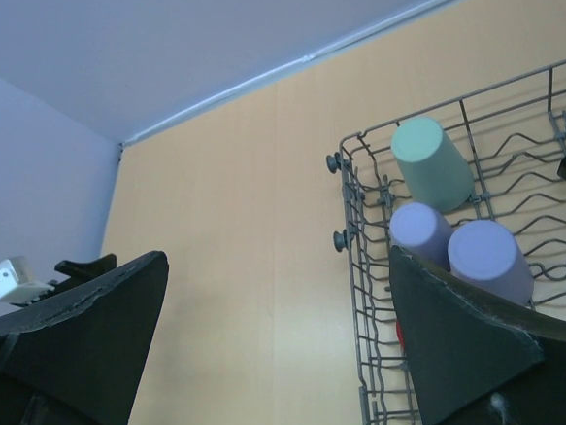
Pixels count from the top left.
The actual distance between the surface at (352, 102) and the surface at (293, 244) is close to 27.7 centimeters.
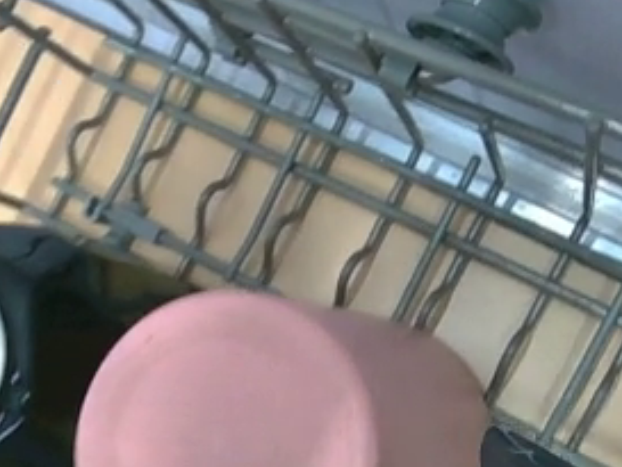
The actual distance between the surface at (272, 383) and the surface at (463, 267) is close to 14.8 centimeters.
